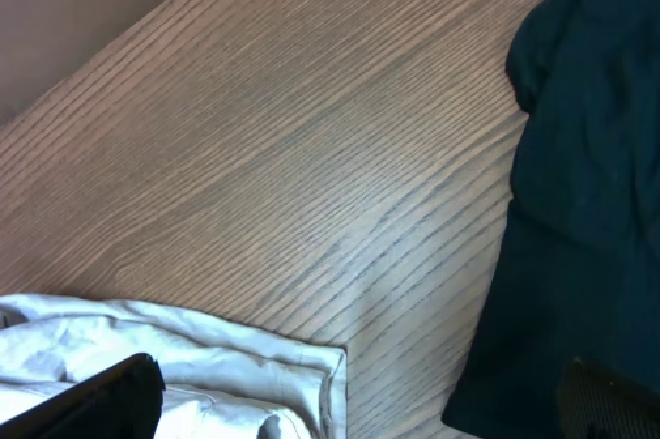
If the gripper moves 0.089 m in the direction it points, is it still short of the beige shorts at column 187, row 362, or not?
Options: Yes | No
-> Yes
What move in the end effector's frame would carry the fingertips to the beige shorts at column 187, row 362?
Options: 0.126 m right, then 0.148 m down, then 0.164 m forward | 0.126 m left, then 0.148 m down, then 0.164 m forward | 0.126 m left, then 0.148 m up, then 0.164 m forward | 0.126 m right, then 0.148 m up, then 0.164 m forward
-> 0.126 m left, then 0.148 m down, then 0.164 m forward
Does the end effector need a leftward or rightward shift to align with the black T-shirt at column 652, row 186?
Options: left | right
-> right
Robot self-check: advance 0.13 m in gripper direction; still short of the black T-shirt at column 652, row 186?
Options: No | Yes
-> Yes
